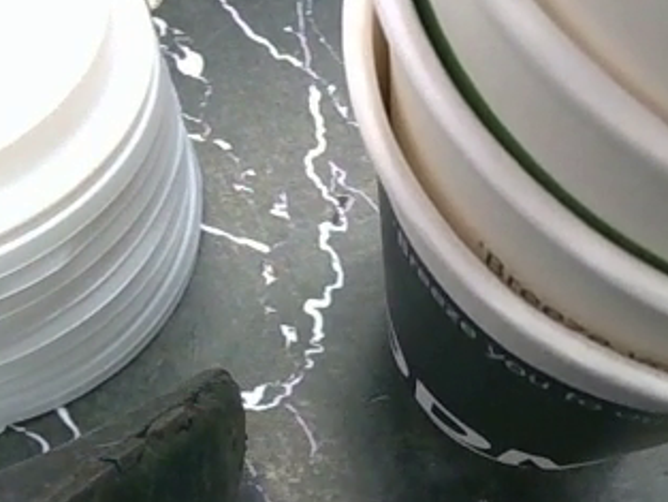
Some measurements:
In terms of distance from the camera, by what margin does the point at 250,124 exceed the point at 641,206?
Around 15.3 cm
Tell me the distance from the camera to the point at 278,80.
Around 22.5 cm
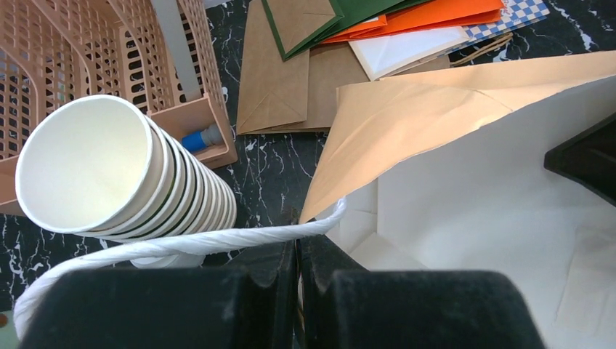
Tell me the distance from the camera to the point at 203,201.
Around 26.2 cm
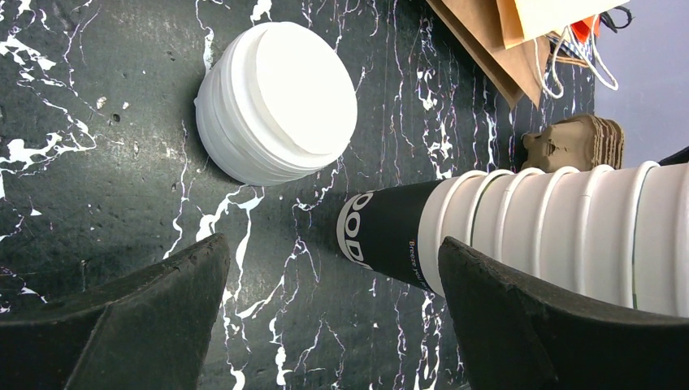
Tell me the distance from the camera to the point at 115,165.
Around 19.3 cm
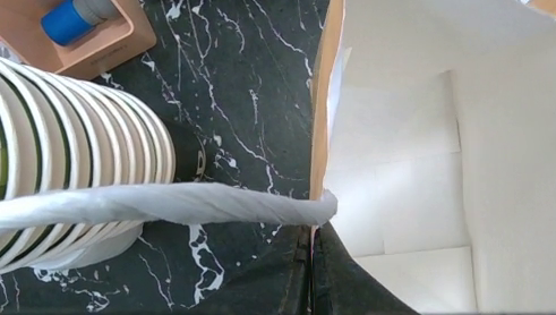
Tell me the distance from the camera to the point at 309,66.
Around 38.8 cm
